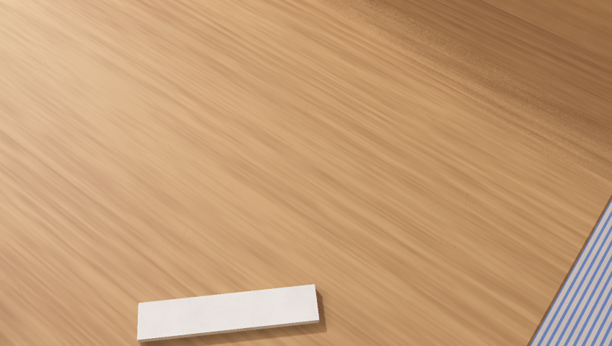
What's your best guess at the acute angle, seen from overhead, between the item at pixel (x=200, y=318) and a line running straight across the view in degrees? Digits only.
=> 6
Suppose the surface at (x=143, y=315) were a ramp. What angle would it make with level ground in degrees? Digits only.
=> 0
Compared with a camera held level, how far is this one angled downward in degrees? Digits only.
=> 57
